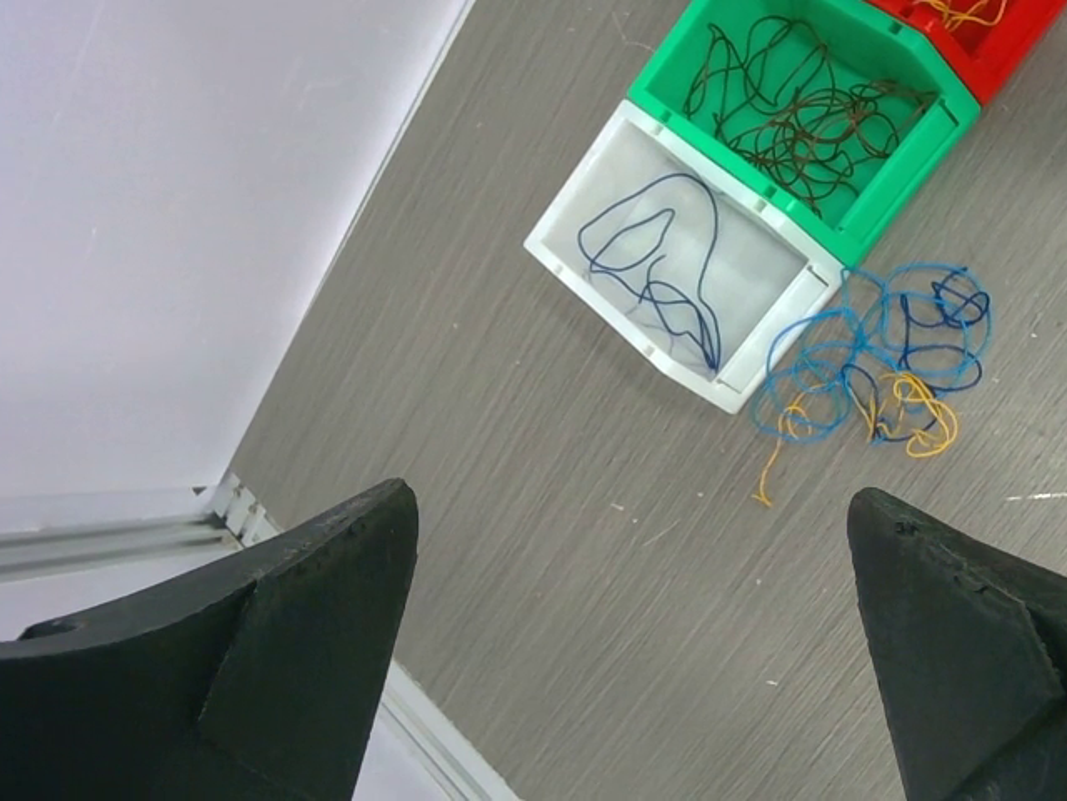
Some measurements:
If I add a logo on one half, which half keeps it off the part of the red plastic bin seen at (982, 50), left or right? Left.
Scanning this image left to right, as in English, would you reach the red plastic bin seen at (982, 50) before or after the centre? After.
